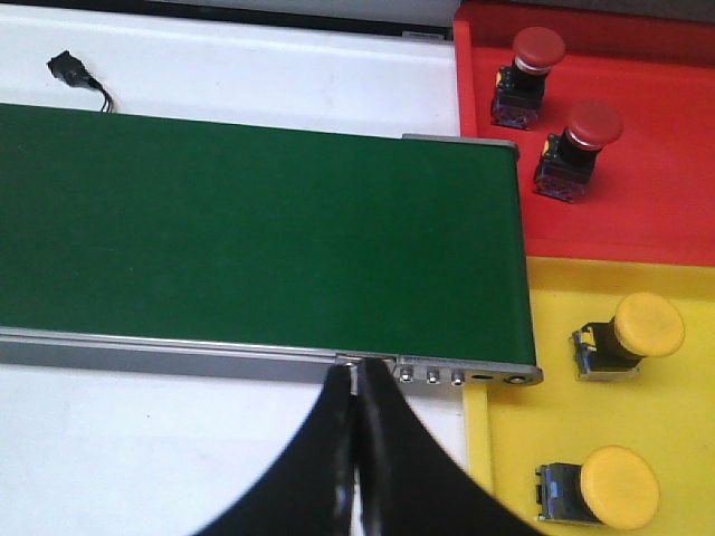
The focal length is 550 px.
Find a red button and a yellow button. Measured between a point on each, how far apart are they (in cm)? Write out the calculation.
Red button: pixel (537, 45), depth ≈ 40.2 cm
Yellow button: pixel (619, 485), depth ≈ 26.4 cm
Gap across the image ≈ 26.2 cm
Depth gap = 40.2 - 26.4 = 13.8 cm
Straight-line distance = √(gap across the image² + depth gap²) = √(26.2² + 13.8²) = 29.6 cm
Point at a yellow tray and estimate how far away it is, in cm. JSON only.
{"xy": [656, 413], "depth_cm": 35.8}
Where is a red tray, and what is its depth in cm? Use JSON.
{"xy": [646, 211], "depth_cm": 43.2}
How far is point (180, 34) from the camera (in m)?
0.49
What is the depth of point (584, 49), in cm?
50.2
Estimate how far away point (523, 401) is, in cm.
35.7
